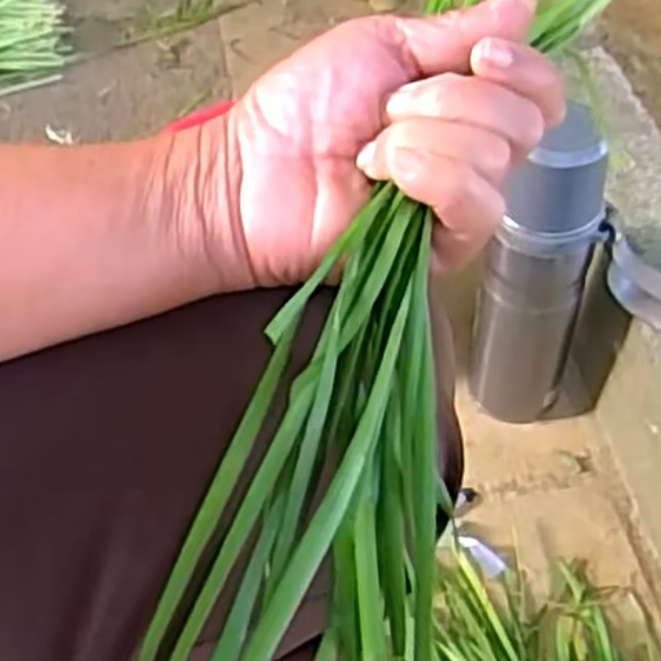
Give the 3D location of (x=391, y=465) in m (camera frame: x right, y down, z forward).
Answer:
(0.016, 0.037, 0.265)

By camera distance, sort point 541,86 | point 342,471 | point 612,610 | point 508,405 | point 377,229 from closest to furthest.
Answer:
point 342,471 → point 377,229 → point 541,86 → point 612,610 → point 508,405

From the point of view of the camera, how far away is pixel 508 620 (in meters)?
0.73

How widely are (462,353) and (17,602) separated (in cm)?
67.1

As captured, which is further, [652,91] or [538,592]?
[652,91]

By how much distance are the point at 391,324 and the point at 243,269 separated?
62mm

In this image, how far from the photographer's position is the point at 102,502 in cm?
31.0

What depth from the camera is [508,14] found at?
0.32 meters

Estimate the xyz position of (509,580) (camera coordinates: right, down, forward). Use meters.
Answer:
(0.137, 0.192, 0.751)

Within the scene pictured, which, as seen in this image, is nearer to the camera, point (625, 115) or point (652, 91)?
point (625, 115)

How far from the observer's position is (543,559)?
76.6 centimetres

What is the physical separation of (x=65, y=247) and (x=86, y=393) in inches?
1.97

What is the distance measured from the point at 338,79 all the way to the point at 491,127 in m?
0.05

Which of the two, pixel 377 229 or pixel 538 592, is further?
pixel 538 592

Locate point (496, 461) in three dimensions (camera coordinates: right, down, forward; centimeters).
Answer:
(13.8, 11.1, 82.5)

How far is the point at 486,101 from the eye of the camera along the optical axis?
1.005 feet

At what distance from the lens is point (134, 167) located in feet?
1.01

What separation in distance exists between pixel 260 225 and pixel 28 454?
4.07 inches

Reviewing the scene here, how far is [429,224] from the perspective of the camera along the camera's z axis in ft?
0.98

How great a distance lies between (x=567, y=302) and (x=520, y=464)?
0.16 metres

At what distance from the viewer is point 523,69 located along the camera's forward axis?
0.32 m

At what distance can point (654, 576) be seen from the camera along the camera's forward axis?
0.76 m

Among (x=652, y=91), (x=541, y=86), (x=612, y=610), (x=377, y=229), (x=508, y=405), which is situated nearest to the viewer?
(x=377, y=229)
